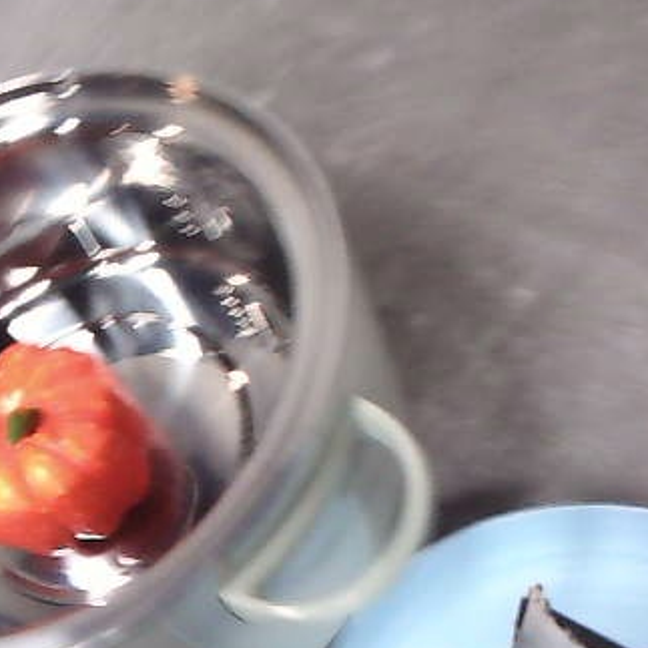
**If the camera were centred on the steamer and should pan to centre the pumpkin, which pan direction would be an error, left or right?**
Right

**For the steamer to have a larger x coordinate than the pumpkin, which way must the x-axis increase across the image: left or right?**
Right

